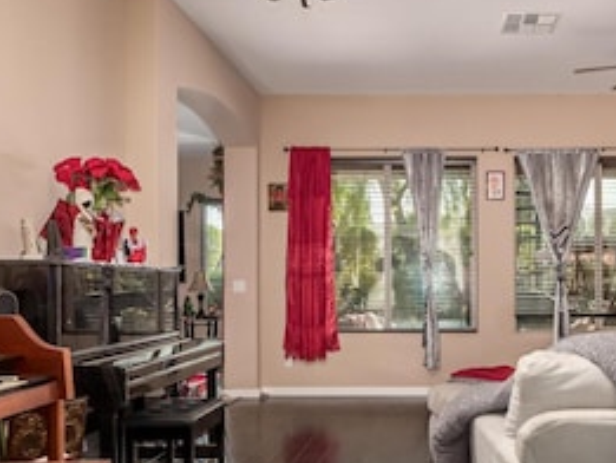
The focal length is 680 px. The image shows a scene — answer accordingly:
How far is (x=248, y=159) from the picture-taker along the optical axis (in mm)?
6683

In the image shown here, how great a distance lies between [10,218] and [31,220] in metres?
0.14

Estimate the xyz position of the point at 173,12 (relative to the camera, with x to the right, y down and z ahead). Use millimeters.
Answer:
(-792, -1349, 4573)

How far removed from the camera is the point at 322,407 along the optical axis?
5918mm

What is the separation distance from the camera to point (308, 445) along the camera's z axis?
451 cm

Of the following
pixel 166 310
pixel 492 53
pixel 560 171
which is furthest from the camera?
pixel 560 171

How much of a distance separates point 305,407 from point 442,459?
3.51m

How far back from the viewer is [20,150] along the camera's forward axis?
3.32 m

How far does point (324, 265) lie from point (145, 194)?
256 centimetres

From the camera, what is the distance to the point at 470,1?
4.30m

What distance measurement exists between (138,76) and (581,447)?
3470 mm

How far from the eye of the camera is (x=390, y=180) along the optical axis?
6613 millimetres

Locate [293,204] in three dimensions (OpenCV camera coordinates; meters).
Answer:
(-0.09, -0.24, 6.54)

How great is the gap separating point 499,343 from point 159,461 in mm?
3408

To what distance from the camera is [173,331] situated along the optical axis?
396 cm

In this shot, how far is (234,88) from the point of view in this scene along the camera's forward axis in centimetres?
580

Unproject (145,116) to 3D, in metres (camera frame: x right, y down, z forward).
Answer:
(-0.91, -0.65, 4.27)

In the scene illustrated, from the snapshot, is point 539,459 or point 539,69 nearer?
point 539,459

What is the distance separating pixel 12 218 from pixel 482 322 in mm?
4332

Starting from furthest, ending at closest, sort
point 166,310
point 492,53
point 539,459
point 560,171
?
1. point 560,171
2. point 492,53
3. point 166,310
4. point 539,459

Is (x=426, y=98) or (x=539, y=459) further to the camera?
(x=426, y=98)

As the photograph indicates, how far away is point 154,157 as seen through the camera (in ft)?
13.9
